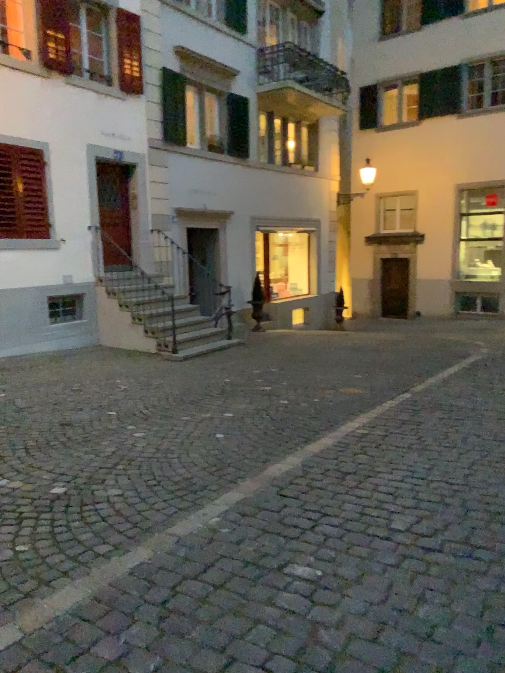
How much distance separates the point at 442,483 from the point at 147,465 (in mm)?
2080

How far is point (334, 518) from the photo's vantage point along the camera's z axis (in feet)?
10.5

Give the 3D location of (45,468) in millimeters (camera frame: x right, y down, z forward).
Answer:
(-1485, 998, 3982)

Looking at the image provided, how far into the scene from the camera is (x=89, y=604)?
2.37 meters

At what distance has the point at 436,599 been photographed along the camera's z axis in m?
2.38

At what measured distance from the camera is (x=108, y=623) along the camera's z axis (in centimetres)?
224

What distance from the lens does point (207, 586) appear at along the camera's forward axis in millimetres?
2498

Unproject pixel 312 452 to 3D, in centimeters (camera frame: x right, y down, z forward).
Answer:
(49, 98, 443)

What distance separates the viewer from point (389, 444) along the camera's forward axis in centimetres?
457

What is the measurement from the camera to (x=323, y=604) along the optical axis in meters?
2.35

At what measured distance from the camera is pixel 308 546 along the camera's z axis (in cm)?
286

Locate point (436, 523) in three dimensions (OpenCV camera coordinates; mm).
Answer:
(1037, 1087, 3105)

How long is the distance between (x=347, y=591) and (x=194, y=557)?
2.54ft

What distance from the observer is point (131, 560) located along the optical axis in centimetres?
273

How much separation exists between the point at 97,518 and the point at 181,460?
1.10 m
